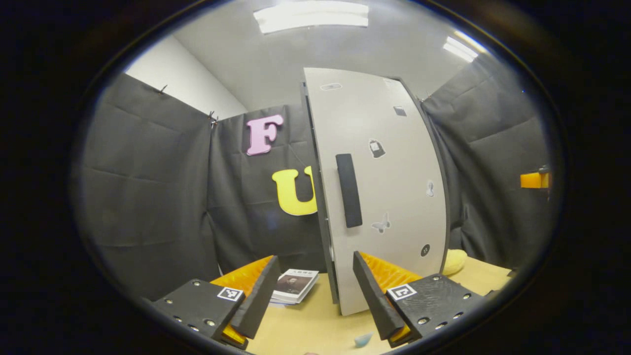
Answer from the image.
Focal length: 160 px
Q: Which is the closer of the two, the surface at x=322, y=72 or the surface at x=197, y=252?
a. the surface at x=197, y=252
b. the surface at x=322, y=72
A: b
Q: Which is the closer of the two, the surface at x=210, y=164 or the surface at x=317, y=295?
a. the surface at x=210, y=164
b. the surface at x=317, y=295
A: b
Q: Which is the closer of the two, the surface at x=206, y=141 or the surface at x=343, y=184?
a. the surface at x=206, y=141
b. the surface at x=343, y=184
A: b
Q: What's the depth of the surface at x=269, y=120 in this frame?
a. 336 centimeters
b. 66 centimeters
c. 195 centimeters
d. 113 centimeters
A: d
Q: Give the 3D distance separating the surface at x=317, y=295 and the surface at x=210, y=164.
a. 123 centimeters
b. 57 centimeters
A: a
